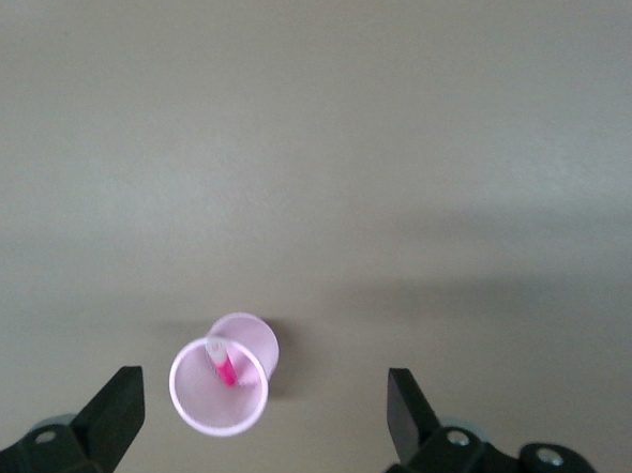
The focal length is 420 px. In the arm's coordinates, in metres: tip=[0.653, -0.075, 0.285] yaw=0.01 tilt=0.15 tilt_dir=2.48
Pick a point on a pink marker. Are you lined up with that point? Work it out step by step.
Pink marker: pixel (216, 349)
Where the gripper would land: (316, 294)
Error right in the image ≈ -0.080 m
Error up in the image ≈ -0.034 m
Image right, in the arm's axes = (cos(yaw), sin(yaw)) = (cos(0.01), sin(0.01)) = (1.000, 0.010)
Image up, in the arm's axes = (-sin(yaw), cos(yaw)) = (-0.010, 1.000)
Move = error right × image right + error up × image up = -0.080 × (1.000, 0.010) + (-0.034) × (-0.010, 1.000) = (-0.080, -0.035) m
Target = tip + move = (0.653, -0.075) + (-0.080, -0.035) = (0.573, -0.110) m
Length of the move = √((-0.080)² + (-0.035)²) = 0.087 m
Lined up (within 0.02 m)? 0.087 ≥ 0.02, so no
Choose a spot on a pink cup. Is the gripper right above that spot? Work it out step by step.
Pink cup: pixel (219, 410)
Where the gripper would land: (316, 294)
Error right in the image ≈ -0.093 m
Error up in the image ≈ -0.106 m
Image right, in the arm's axes = (cos(yaw), sin(yaw)) = (cos(0.01), sin(0.01)) = (1.000, 0.010)
Image up, in the arm's axes = (-sin(yaw), cos(yaw)) = (-0.010, 1.000)
Move = error right × image right + error up × image up = -0.093 × (1.000, 0.010) + (-0.106) × (-0.010, 1.000) = (-0.092, -0.107) m
Target = tip + move = (0.653, -0.075) + (-0.092, -0.107) = (0.561, -0.182) m
Length of the move = √((-0.092)² + (-0.107)²) = 0.141 m
Lined up (within 0.02 m)? 0.141 ≥ 0.02, so no
